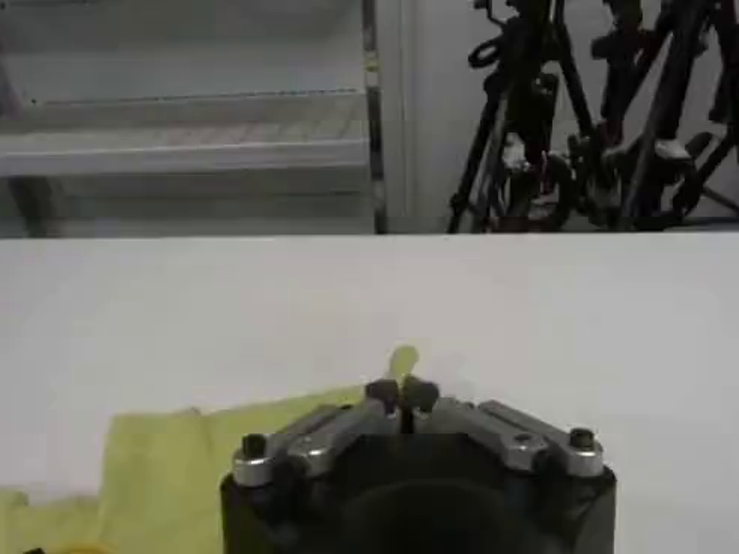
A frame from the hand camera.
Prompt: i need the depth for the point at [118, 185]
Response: 124.2 cm

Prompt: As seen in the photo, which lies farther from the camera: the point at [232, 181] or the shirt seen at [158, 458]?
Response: the point at [232, 181]

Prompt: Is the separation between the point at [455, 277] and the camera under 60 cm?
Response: yep

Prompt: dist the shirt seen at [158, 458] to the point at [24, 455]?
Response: 6.0 cm

